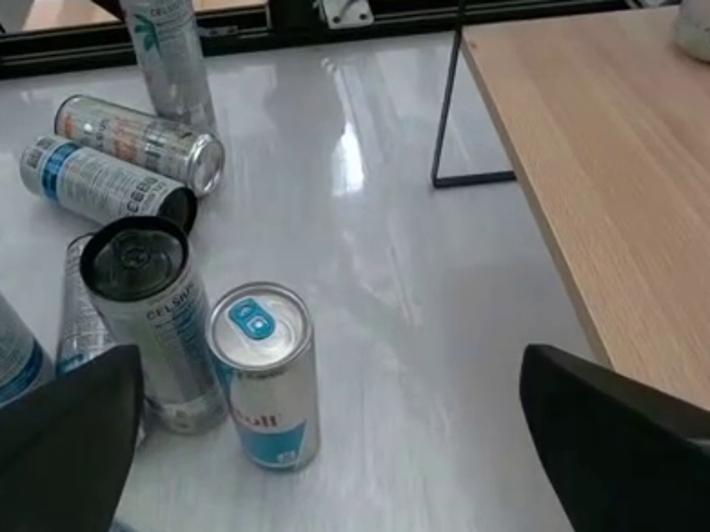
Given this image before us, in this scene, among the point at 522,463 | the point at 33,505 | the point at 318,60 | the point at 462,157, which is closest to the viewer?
the point at 33,505

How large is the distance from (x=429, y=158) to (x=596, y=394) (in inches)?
19.04

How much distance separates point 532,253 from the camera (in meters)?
0.488

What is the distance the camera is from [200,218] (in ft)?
1.655

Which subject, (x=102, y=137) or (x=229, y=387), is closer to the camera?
(x=229, y=387)

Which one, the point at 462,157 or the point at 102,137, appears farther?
the point at 462,157

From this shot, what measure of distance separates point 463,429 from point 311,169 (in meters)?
0.272

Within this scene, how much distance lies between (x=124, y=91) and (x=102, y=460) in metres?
0.623

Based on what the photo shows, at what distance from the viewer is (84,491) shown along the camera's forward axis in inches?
2.97

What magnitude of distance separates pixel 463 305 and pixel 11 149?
0.466 meters

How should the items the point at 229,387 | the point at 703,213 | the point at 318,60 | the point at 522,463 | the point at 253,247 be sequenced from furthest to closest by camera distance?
1. the point at 318,60
2. the point at 253,247
3. the point at 522,463
4. the point at 703,213
5. the point at 229,387

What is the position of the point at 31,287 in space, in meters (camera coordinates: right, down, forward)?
(-0.265, 0.018, 0.452)

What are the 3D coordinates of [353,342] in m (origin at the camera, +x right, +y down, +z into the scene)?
(-0.003, 0.056, 0.431)

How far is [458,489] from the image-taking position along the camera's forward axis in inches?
14.45

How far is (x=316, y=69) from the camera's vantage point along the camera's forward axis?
64.9cm

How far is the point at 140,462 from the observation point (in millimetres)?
368

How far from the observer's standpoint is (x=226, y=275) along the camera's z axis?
0.466 m

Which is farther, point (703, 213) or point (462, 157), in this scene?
point (462, 157)

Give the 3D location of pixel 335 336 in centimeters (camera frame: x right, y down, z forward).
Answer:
(-1.6, 5.2, 43.4)

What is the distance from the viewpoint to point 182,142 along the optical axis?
484mm

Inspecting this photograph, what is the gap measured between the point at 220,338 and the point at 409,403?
0.170m

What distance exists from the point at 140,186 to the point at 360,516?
29.1 centimetres

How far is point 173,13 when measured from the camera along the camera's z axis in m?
0.454
